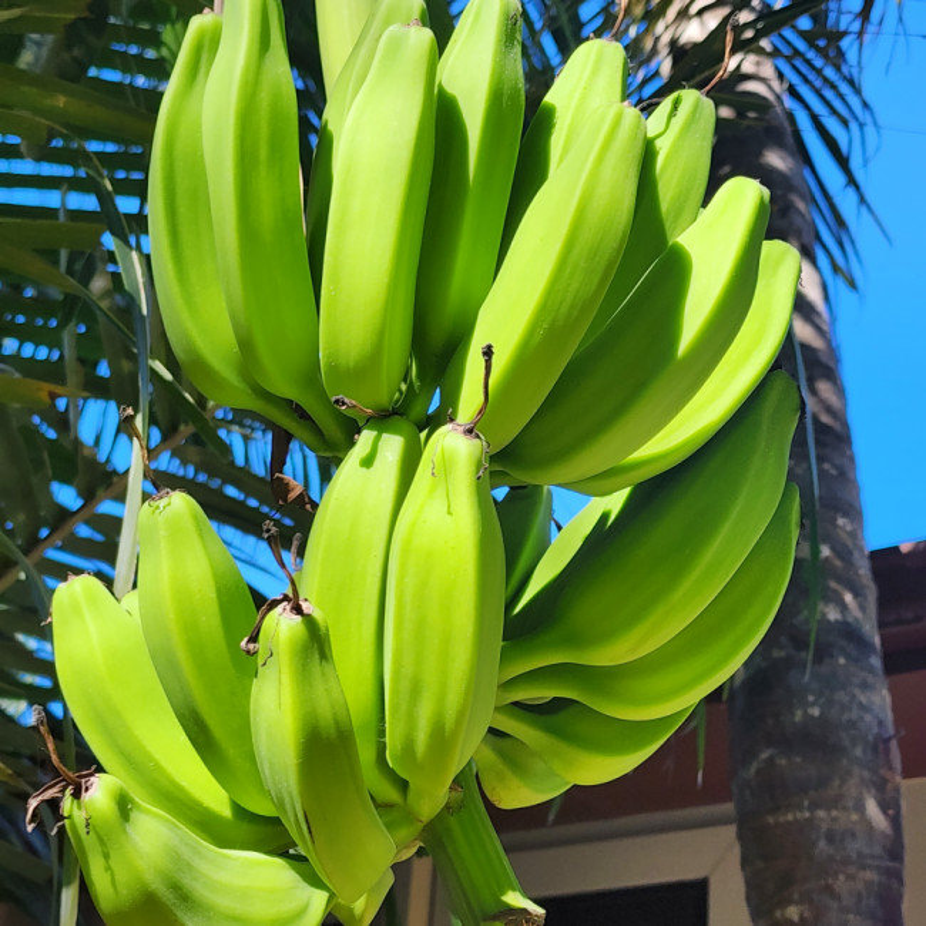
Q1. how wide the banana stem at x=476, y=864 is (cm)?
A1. about 2.8 cm

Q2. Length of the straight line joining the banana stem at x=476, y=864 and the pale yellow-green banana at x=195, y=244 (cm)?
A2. about 29.4 cm

